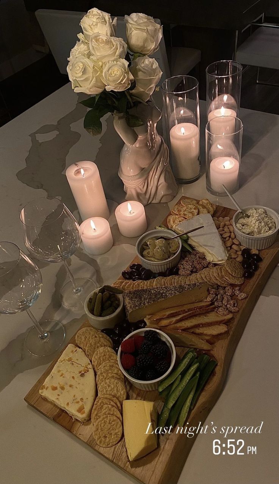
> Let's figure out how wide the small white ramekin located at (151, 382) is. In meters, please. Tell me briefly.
Roughly 0.088 meters.
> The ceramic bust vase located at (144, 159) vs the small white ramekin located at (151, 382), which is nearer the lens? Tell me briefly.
The small white ramekin, it seems.
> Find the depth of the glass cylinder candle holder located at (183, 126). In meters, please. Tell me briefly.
Maybe 1.173 meters.
